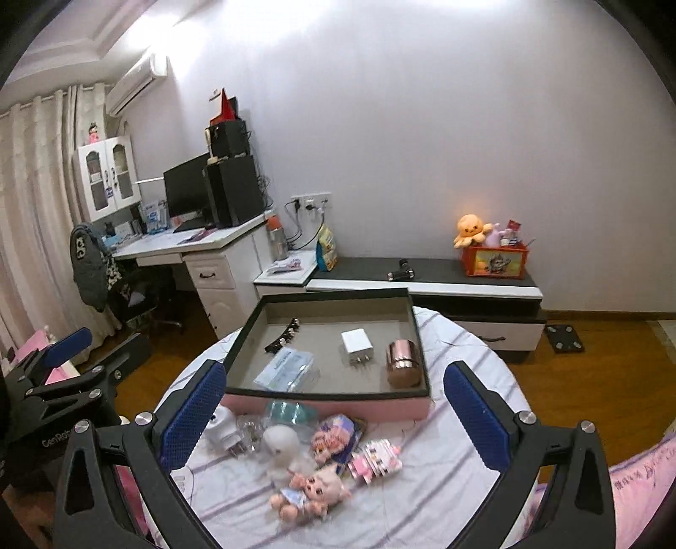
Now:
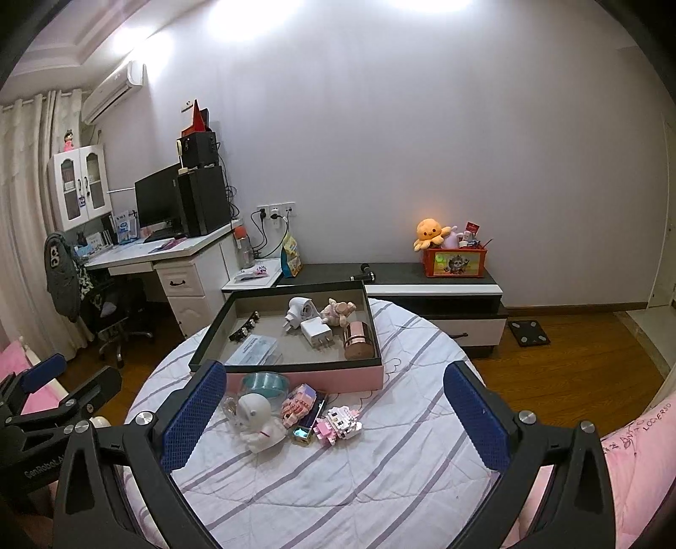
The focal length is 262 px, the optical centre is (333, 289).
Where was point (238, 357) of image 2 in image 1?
[268, 374]
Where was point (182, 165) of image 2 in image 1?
[211, 154]
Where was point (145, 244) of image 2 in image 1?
[174, 234]
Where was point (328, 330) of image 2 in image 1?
[370, 346]
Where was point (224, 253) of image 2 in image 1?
[257, 244]
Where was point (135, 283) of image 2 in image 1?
[164, 273]
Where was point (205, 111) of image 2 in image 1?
[234, 99]
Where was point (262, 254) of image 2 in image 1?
[296, 245]
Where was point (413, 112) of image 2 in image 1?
[453, 101]
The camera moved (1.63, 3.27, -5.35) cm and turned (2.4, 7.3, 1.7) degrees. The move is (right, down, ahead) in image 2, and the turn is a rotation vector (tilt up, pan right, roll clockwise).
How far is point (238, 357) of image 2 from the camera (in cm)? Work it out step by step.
Match in image 1: (268, 374)
Lens distortion: too large to triangulate
Depth by eye ≈ 37.7 cm
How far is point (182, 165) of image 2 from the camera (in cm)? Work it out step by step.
Match in image 1: (211, 154)
Lens distortion: too large to triangulate
Depth by eye ≈ 114.1 cm
